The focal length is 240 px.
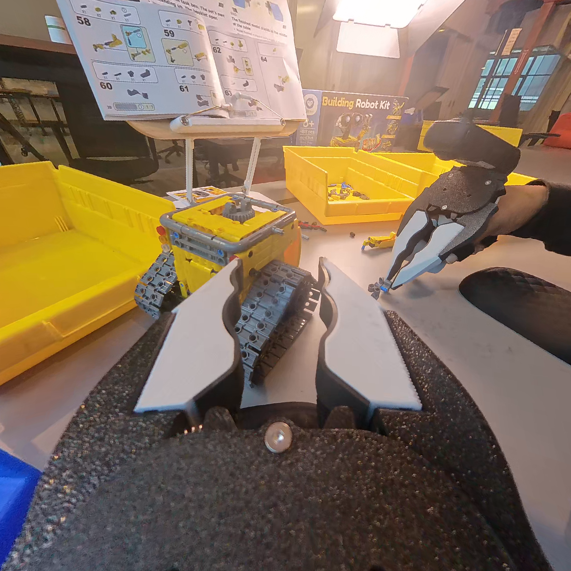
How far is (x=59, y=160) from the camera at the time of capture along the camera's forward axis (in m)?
2.766

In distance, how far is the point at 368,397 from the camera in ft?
0.210

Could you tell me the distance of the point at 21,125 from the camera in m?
3.080

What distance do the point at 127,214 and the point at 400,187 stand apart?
524mm

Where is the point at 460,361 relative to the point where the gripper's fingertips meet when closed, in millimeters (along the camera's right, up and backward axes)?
(176, -91, -88)

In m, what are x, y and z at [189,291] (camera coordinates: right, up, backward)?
(-0.095, -0.006, -0.237)

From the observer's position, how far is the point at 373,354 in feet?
0.250

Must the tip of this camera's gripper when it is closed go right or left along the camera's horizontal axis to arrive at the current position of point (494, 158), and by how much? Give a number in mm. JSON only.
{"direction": "right", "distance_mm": 213}

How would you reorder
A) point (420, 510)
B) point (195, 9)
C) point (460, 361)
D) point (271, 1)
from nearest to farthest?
1. point (420, 510)
2. point (460, 361)
3. point (195, 9)
4. point (271, 1)

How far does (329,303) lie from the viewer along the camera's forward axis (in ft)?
0.331

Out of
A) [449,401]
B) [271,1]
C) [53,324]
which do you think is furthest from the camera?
[271,1]

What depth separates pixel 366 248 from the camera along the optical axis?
422 millimetres

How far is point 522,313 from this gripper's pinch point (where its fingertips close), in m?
0.303

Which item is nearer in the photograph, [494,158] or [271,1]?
[494,158]

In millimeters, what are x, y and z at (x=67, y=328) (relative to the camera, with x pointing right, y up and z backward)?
(-185, -36, -204)

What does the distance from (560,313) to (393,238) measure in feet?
0.738

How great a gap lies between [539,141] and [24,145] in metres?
5.430

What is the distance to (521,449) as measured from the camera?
0.590 feet

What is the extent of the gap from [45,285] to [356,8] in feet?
2.867

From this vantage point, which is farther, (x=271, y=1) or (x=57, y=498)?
(x=271, y=1)

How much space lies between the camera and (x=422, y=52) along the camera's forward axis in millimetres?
639

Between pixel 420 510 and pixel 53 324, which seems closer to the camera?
pixel 420 510

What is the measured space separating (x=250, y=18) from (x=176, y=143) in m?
3.903

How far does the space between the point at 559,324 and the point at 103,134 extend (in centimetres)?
251.7

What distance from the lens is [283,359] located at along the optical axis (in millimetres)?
230

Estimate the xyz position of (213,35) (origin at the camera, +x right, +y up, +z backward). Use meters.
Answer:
(-0.111, 0.388, -0.372)

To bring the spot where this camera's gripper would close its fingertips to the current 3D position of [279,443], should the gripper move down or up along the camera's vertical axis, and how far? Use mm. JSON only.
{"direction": "down", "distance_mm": 49}
